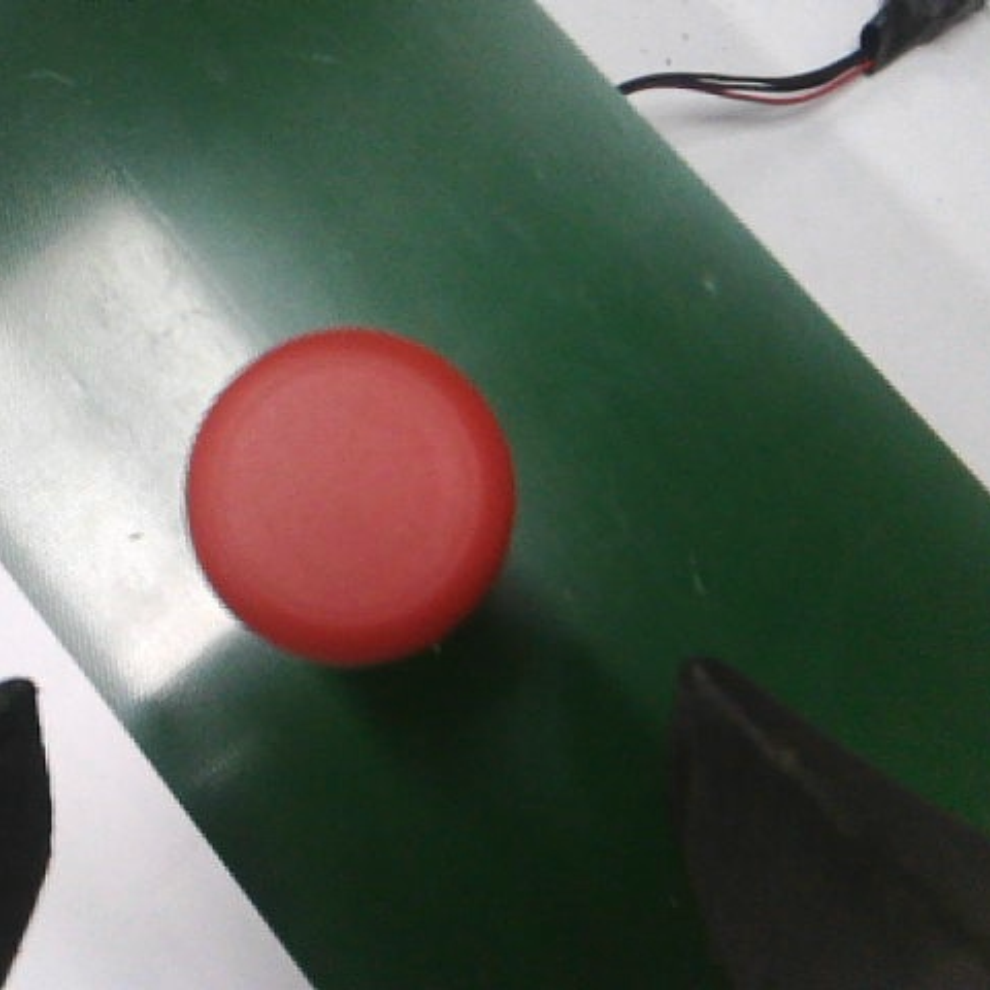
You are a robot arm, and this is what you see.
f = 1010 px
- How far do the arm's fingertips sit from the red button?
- ~3.4 centimeters
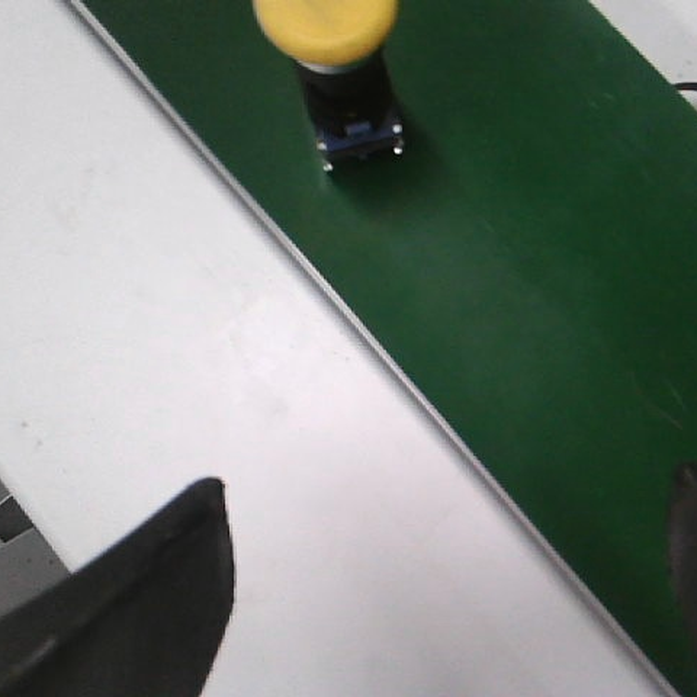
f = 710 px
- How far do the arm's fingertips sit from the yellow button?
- ~13.2 centimeters
